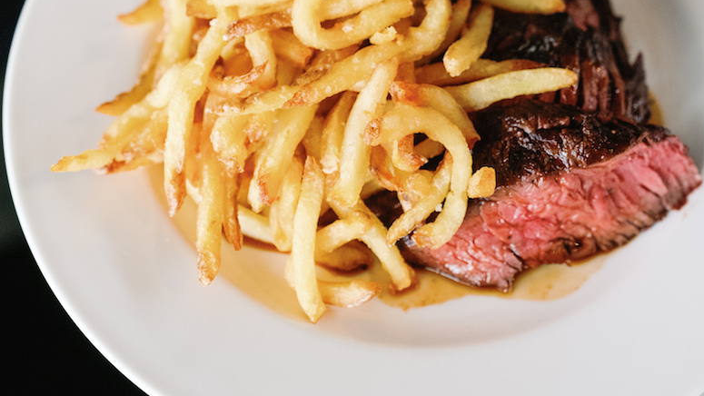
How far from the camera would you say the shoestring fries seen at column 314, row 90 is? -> 15 inches.
